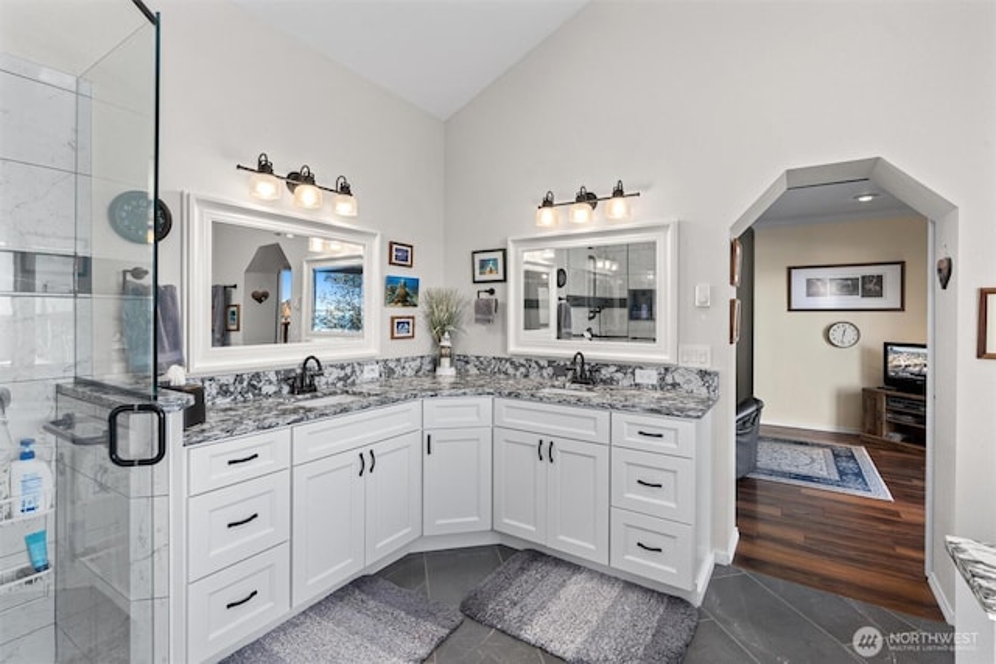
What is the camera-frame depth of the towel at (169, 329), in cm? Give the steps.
Edge pixels: (160, 285), (165, 373)
Physical span across the line of sight ≈ 38.3 cm
Span in pixels = √((165 − 160)² + (373 − 285)²) = 88 px
Focal length ≈ 460 px
Distance from the camera = focal length × physical span ÷ span in pixels = 460 × 38.3 ÷ 88 = 200.2 cm
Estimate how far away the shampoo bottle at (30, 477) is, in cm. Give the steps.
Edge pixels: (30, 438), (30, 514)
Physical span across the line of sight ≈ 23.6 cm
Span in pixels = 514 − 438 = 76 px
Distance from the camera = focal length × physical span ÷ span in pixels = 460 × 23.6 ÷ 76 = 142.8 cm
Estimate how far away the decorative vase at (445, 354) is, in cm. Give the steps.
Edge pixels: (446, 331), (445, 377)
Physical span across the line of sight ≈ 32.6 cm
Span in pixels = √((446 − 445)² + (377 − 331)²) = 46 px
Distance from the camera = focal length × physical span ÷ span in pixels = 460 × 32.6 ÷ 46 = 326.0 cm
